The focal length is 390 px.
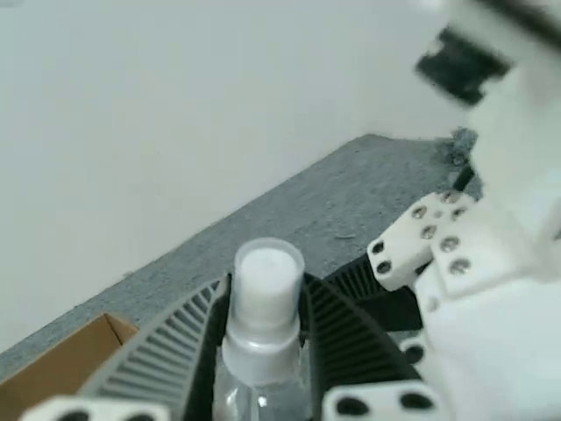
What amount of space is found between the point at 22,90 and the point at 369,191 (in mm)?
453

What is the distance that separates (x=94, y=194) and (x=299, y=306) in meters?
0.433

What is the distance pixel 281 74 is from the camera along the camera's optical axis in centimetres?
67.7

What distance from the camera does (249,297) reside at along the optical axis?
0.123m

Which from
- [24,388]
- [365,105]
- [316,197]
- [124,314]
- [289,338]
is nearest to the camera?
[289,338]

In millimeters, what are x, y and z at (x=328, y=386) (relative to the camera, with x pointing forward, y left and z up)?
(83, -10, -36)

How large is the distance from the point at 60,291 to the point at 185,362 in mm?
468

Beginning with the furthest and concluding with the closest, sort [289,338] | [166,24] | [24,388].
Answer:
[166,24] → [24,388] → [289,338]

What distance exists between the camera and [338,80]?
2.578ft

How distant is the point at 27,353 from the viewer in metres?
0.433

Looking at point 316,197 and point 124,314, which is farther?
point 316,197

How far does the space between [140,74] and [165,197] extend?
0.164 m

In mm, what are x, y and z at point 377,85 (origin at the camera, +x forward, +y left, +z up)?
(767, -189, 245)

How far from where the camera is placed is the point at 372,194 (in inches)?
22.98

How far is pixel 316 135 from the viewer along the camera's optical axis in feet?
2.505

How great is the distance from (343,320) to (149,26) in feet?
1.689

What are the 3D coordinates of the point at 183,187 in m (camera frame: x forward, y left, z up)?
(0.576, 0.140, 0.036)

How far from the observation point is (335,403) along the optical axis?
73 millimetres

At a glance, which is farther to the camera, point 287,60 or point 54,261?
point 287,60

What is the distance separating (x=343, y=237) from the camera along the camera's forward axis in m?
0.493

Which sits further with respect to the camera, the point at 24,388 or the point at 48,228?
the point at 48,228

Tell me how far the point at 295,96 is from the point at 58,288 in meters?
0.478

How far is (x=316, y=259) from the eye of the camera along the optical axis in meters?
0.464
